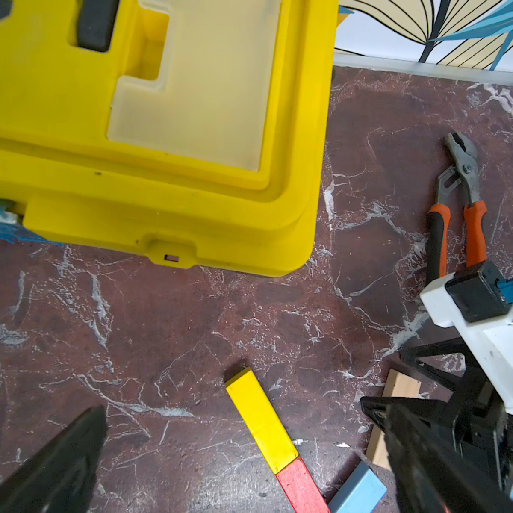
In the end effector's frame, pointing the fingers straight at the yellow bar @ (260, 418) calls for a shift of 1 inch to the right and 7 inches down.
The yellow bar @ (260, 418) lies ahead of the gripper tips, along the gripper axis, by 5 inches.
